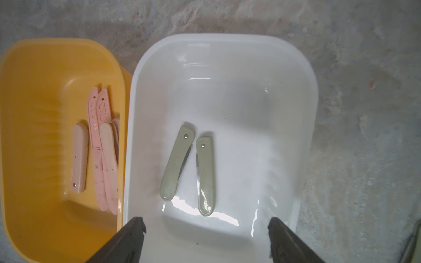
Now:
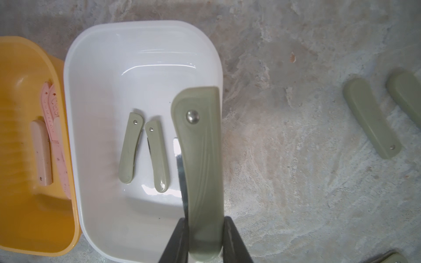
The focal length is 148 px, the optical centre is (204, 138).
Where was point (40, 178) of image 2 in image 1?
[73, 184]
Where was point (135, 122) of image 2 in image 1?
[185, 136]
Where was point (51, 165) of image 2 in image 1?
[87, 172]
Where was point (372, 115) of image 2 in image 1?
out of view
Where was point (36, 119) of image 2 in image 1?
[79, 123]
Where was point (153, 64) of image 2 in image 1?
[213, 77]
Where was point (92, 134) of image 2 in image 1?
[146, 146]
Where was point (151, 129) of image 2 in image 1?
[203, 145]
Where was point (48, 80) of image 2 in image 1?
[97, 85]
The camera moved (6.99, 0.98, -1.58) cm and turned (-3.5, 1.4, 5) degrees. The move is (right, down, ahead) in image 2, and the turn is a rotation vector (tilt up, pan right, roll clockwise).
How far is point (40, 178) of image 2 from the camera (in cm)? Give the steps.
Match in image 1: (73, 184)
Lens distortion: small
With the camera's turn undone = (73, 184) rotated by (3.5, -1.4, -5) degrees = (73, 186)
Shift in x = 73 - 40 = 33 px
Pixels from centre = 73 - 204 = -131 px
Depth = (focal length · move right - pixels from centre · move ahead) / shift = (148 · 6.99 - (-131) · (-1.58)) / 33 = (1034.52 - 206.98) / 33 = 827.54 / 33 = 25.1 cm
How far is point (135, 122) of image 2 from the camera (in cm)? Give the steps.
Match in image 1: (185, 136)
Lens distortion: small
With the camera's turn undone = (185, 136) rotated by (3.5, -1.4, -5) degrees = (181, 129)
Shift in x = 181 - 135 = 46 px
Pixels from centre = 181 - 204 = -23 px
Depth = (focal length · move right - pixels from centre · move ahead) / shift = (148 · 6.99 - (-23) · (-1.58)) / 46 = (1034.52 - 36.34) / 46 = 998.18 / 46 = 21.7 cm
